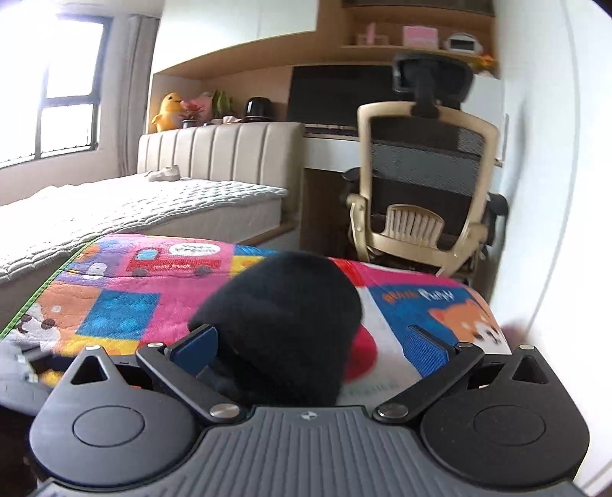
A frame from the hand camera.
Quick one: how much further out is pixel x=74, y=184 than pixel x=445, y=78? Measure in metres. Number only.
1.32
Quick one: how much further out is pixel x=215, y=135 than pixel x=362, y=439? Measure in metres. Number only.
1.43
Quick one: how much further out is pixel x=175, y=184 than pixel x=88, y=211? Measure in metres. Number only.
0.58
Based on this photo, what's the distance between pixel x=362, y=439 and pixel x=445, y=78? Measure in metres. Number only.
0.94
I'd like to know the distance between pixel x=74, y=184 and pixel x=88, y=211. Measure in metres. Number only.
1.98
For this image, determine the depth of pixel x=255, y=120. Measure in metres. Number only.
1.84
